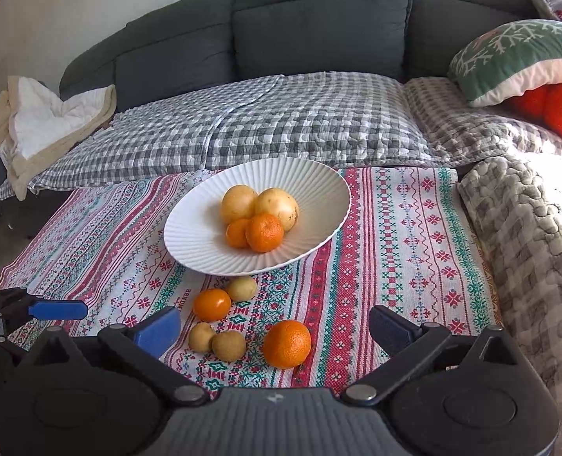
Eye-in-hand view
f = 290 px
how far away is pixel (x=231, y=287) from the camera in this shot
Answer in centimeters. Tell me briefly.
Pixel (x=231, y=287) has a depth from the camera of 26.0 cm.
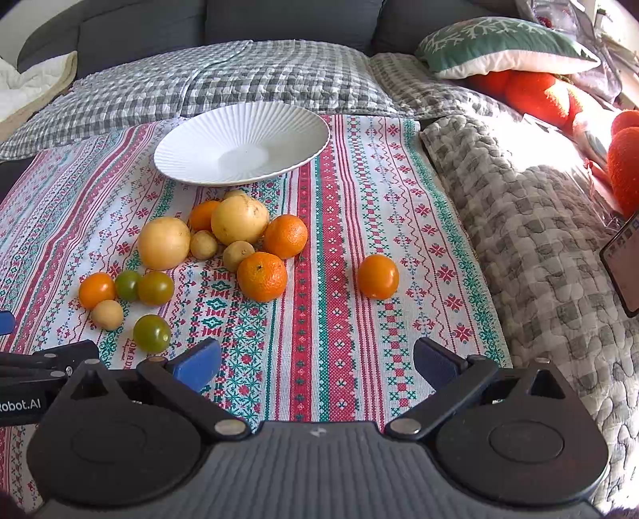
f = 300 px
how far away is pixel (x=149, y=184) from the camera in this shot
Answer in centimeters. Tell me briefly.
Pixel (x=149, y=184) has a depth from the camera of 32.1 cm.
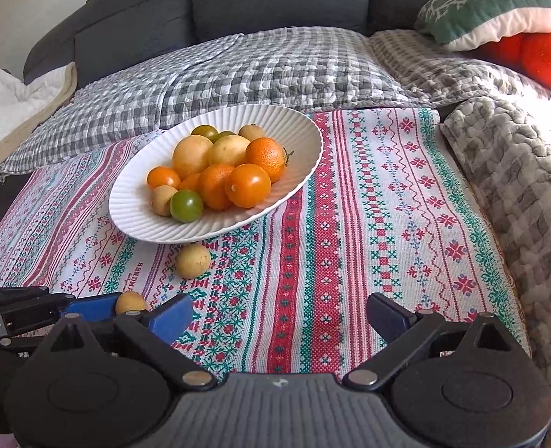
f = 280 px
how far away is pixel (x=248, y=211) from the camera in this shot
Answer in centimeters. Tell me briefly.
Pixel (x=248, y=211) has a depth from the camera of 20.2 cm.
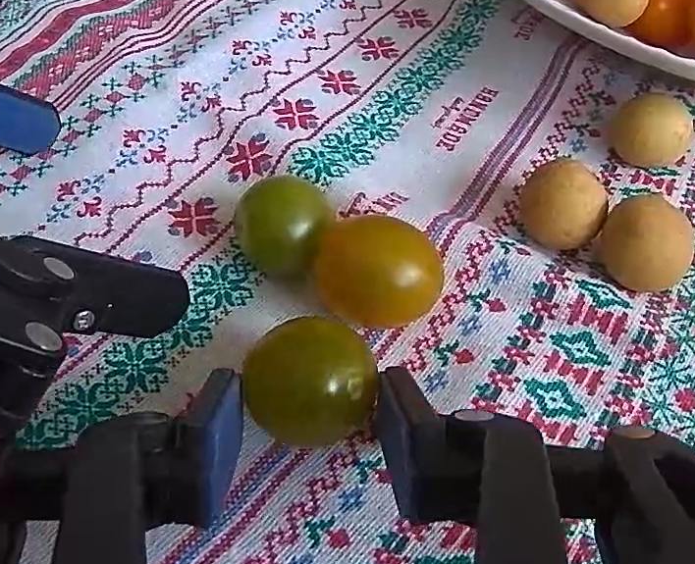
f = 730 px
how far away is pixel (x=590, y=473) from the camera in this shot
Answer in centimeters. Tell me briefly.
Pixel (x=590, y=473) has a depth from the camera of 9.3 cm.
